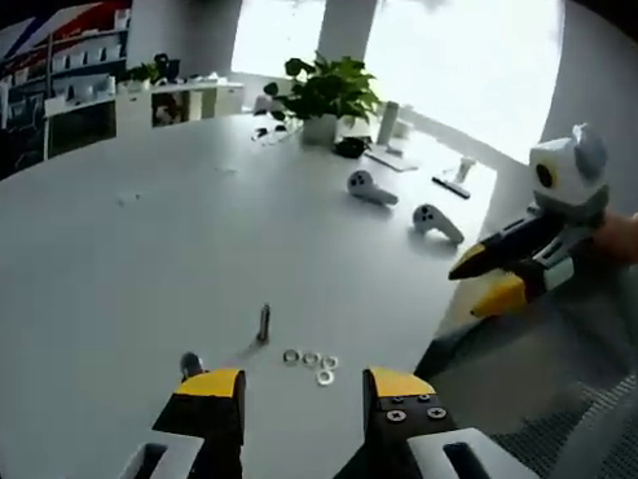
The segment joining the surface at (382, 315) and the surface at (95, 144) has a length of 109.4 centimetres.
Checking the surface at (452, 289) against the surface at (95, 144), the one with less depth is the surface at (452, 289).
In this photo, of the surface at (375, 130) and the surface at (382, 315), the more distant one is the surface at (375, 130).
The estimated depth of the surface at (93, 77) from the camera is 278.7 centimetres.
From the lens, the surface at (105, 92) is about 191.5 centimetres away.
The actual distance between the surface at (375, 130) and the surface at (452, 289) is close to 101.0 centimetres.
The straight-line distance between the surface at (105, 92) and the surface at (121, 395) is 317.2 centimetres.
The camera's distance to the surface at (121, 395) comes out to 19.1 centimetres.
